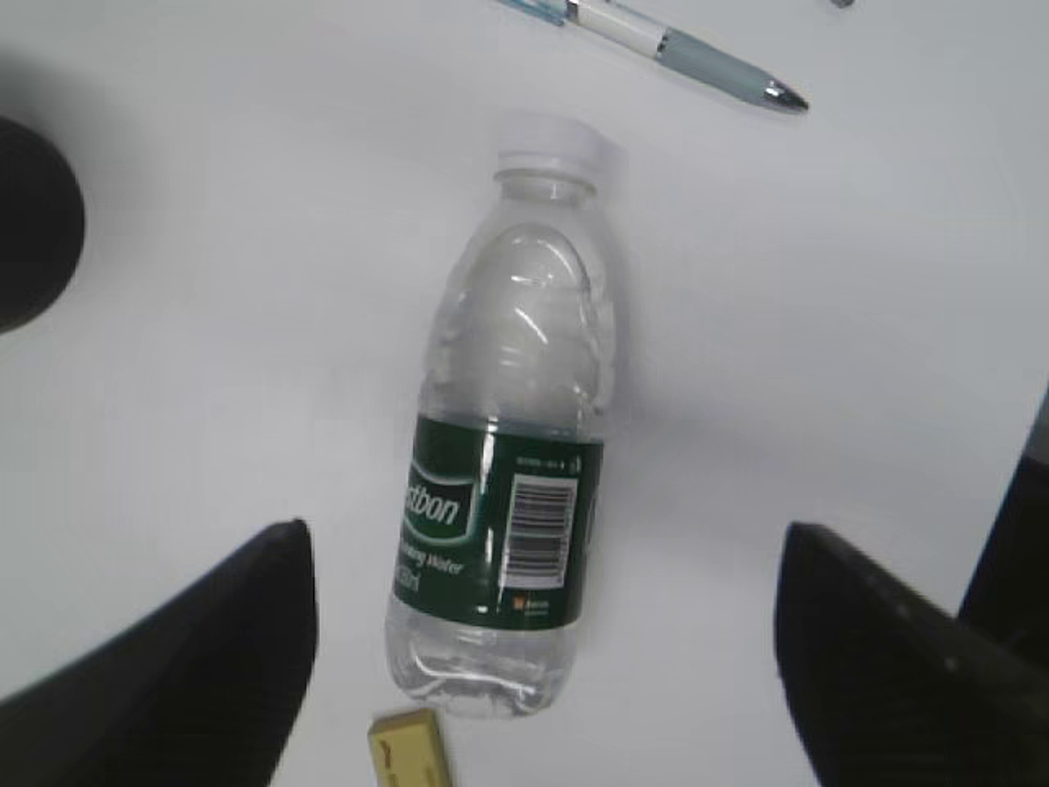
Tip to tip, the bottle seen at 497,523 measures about 19.5 cm.
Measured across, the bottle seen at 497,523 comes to 5.5 cm.
